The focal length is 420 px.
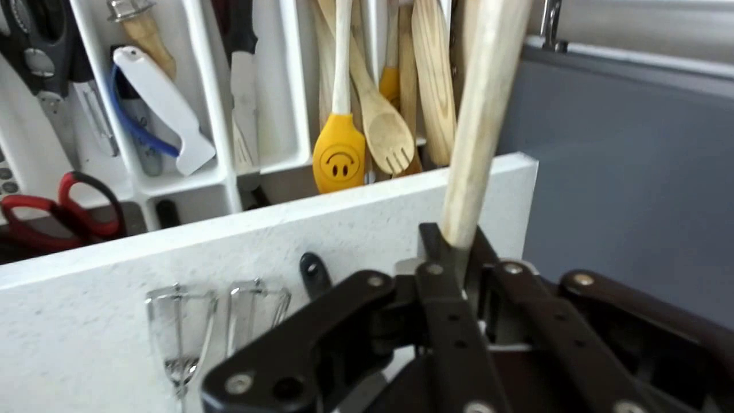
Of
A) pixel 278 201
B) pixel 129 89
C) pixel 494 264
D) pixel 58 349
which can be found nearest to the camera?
pixel 494 264

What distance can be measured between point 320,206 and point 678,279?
1.205 ft

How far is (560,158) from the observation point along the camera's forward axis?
514 millimetres

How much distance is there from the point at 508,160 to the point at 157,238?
1.392 ft

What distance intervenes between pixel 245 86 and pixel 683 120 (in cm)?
43.3

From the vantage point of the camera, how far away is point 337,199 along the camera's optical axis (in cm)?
44.4

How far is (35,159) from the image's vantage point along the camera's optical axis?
0.424 metres

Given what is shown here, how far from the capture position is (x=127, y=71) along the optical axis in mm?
402

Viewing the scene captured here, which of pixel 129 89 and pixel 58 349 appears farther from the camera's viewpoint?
pixel 129 89

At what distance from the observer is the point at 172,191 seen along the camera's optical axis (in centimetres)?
47.7

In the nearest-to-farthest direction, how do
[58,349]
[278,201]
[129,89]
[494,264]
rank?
[494,264] → [58,349] → [129,89] → [278,201]

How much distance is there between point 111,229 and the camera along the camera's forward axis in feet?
1.495

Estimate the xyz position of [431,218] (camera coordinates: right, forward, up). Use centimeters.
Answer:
(7.3, 48.7, -1.3)

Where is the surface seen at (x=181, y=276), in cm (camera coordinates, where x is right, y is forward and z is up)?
(-17.4, 39.1, -6.4)

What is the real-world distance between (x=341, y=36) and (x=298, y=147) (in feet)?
0.473

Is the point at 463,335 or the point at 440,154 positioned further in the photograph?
the point at 440,154

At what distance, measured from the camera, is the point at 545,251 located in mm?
569

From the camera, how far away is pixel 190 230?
15.34 inches

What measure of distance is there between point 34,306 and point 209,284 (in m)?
0.136

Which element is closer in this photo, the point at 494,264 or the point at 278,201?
the point at 494,264

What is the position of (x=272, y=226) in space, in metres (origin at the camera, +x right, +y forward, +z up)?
(-0.093, 0.405, -0.018)

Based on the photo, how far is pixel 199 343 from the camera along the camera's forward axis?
427 millimetres

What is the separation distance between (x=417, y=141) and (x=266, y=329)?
0.309 m
